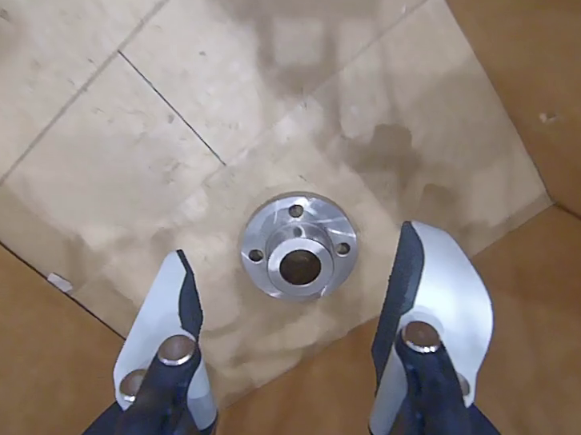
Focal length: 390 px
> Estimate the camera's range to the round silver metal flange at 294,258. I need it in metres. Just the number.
0.193
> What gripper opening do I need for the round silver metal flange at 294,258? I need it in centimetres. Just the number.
5.8
